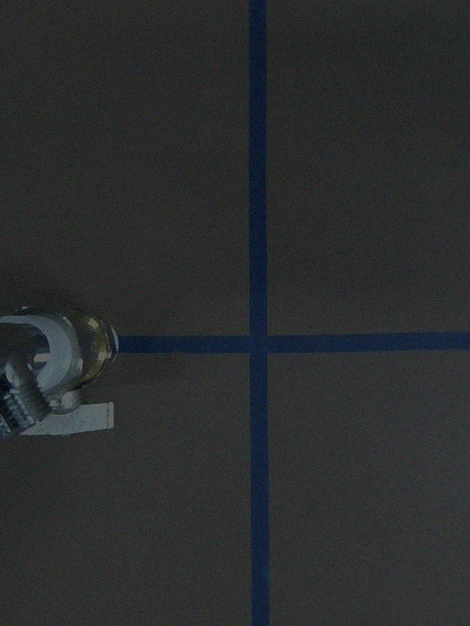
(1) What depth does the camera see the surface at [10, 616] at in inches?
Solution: Around 11.2 inches
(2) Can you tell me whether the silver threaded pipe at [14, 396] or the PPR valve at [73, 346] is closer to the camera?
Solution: The silver threaded pipe
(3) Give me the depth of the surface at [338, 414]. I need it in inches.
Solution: Around 11.0 inches
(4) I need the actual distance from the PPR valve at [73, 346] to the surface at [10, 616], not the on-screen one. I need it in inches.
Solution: Around 7.2 inches
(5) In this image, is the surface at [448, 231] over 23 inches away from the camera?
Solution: Nope
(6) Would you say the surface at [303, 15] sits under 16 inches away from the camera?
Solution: Yep
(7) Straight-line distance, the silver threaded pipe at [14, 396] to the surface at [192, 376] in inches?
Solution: Around 5.0 inches
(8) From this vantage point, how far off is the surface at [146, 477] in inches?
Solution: Around 11.2 inches
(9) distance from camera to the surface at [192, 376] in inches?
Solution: Around 11.2 inches
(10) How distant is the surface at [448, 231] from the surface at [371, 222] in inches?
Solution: Around 1.7 inches
